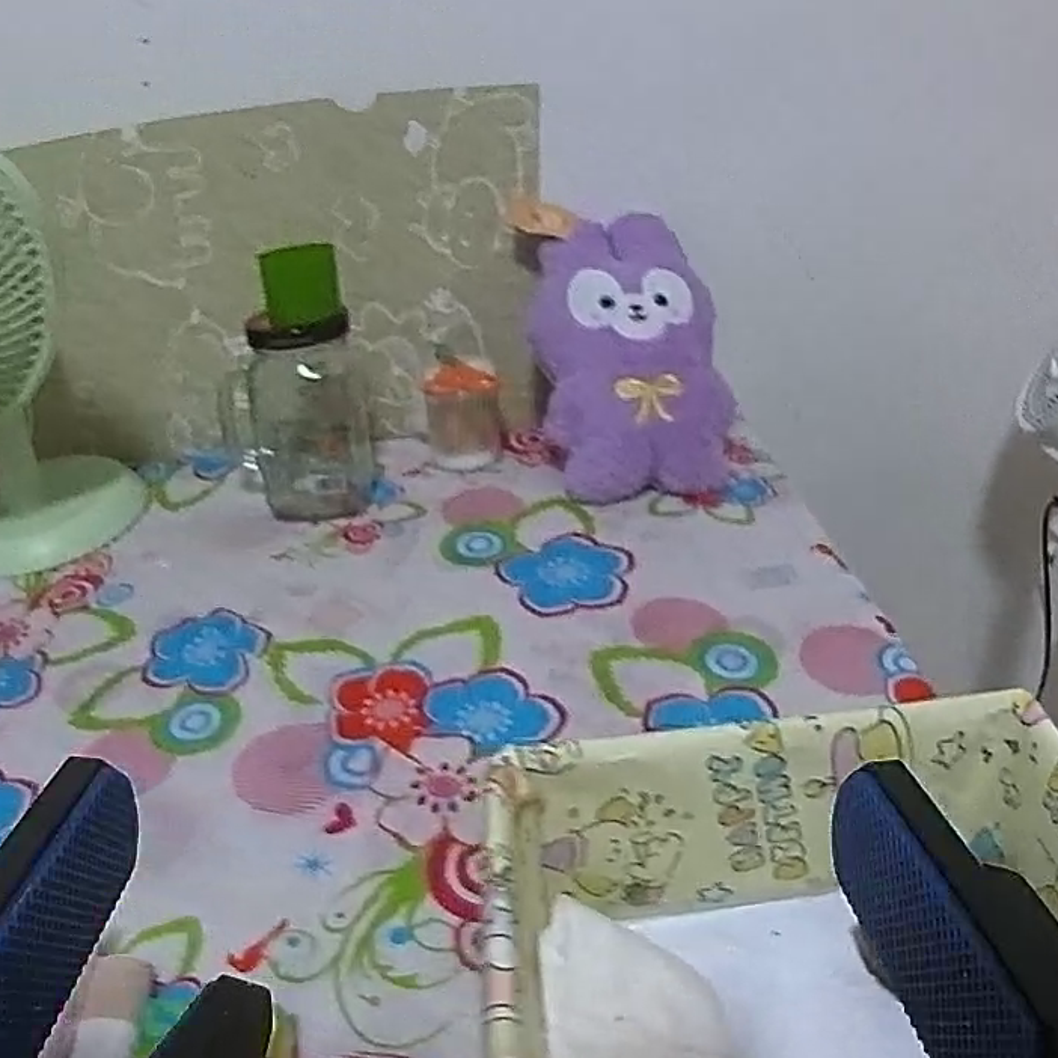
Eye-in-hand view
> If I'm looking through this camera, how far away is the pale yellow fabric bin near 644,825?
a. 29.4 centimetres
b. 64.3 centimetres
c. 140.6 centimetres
a
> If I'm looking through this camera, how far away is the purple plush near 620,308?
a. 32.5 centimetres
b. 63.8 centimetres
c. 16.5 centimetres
b
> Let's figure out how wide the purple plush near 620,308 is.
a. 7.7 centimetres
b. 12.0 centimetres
b
